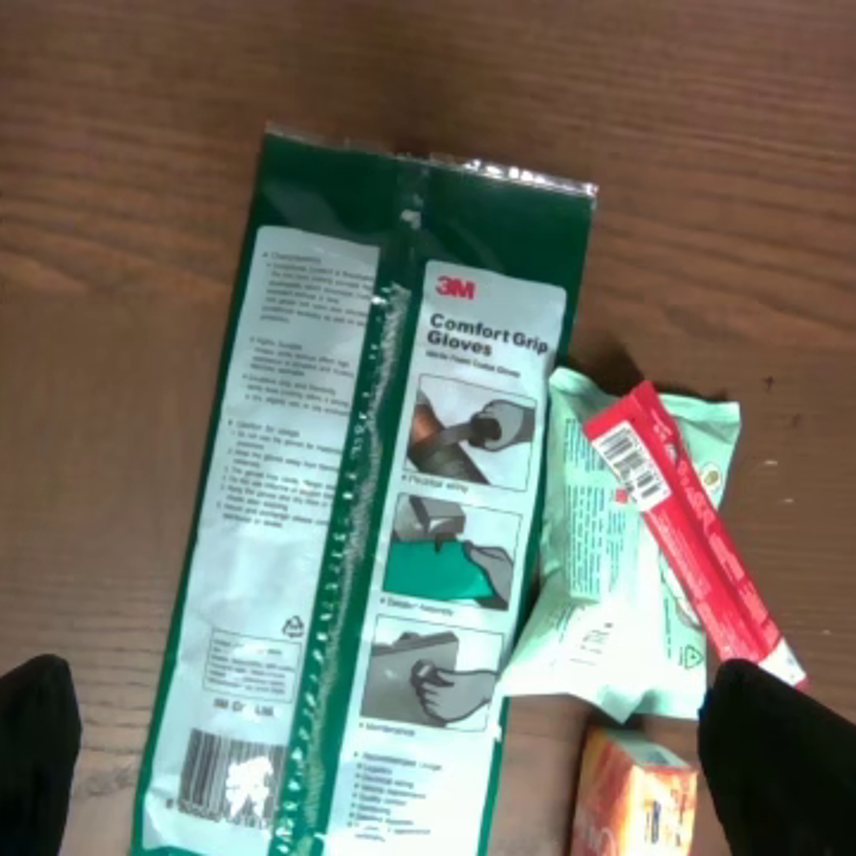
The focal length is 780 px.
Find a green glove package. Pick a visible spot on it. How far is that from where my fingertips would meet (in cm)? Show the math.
Where the fingertips would meet: at (376, 703), depth ≈ 9.5 cm
Green glove package: at (326, 724), depth ≈ 28.9 cm
Ahead = object depth - fingertip depth = 28.9 - 9.5 = 19.4 cm
Right of the fingertips ≈ -2.1 cm
Down from the fingertips ≈ 7.6 cm
Distance = √(ahead² + right² + down²) = √(19.4² + (-2.1)² + 7.6²) = 20.9 cm
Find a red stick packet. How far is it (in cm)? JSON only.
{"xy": [633, 436], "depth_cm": 28.4}
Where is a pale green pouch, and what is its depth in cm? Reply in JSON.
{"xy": [612, 638], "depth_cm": 28.5}
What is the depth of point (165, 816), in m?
0.283
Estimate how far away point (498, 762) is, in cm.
30.0
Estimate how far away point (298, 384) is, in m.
0.301
